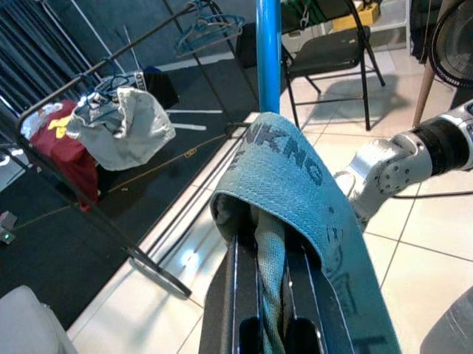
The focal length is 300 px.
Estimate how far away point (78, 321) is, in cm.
143.2
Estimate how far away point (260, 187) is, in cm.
8.1
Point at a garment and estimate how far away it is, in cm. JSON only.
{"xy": [123, 132], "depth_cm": 107.1}
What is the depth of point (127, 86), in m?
1.038
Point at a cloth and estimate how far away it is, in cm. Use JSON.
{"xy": [276, 173], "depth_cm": 8.4}
